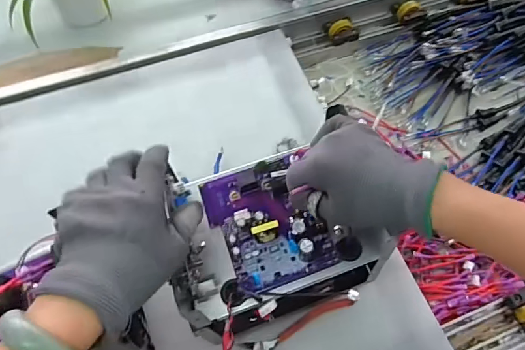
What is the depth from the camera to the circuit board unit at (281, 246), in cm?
40.3
